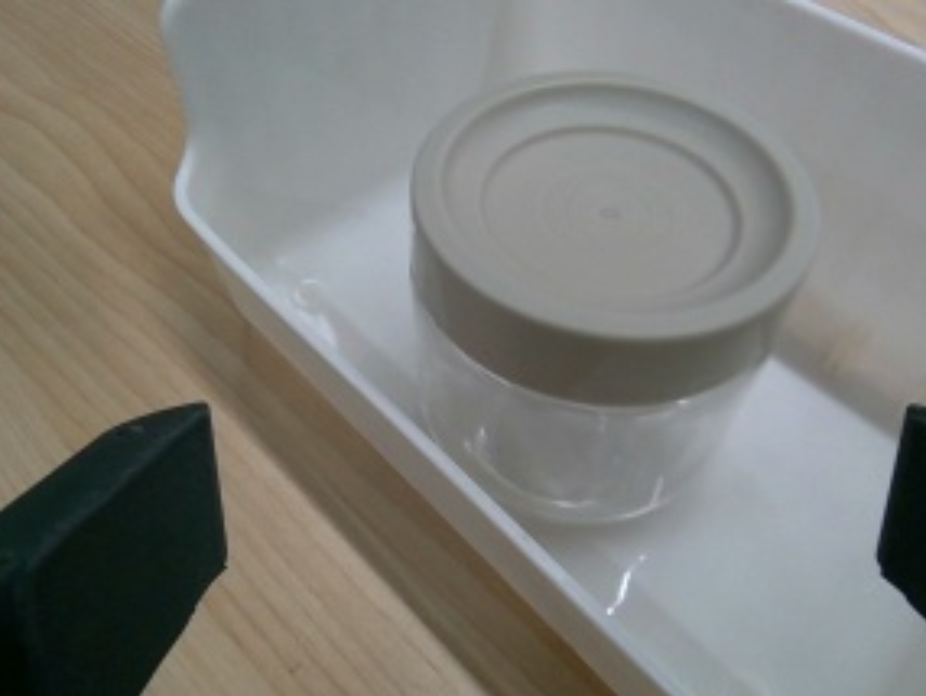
Quick check: is the beige screw-type lid more than 4 cm wide? Yes
Move the beige screw-type lid, not the camera: which way, horizontally, gets it centred in the image? Left
